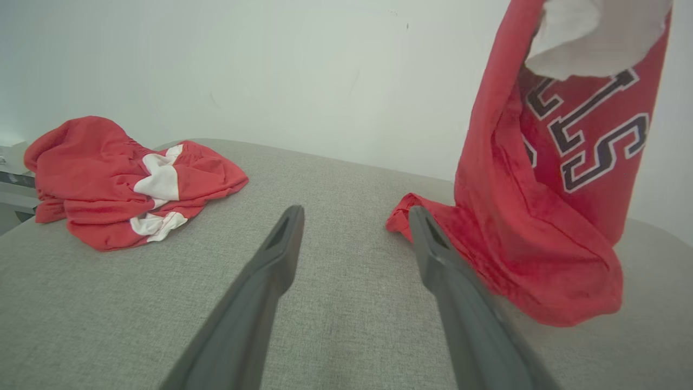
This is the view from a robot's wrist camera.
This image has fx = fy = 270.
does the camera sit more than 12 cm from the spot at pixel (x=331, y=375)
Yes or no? Yes.
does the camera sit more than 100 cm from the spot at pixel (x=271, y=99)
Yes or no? No.
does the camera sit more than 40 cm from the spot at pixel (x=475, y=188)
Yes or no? No.
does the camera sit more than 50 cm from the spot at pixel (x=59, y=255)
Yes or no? No.
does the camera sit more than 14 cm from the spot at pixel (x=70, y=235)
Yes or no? Yes.
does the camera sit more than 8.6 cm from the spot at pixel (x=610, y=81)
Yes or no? Yes.
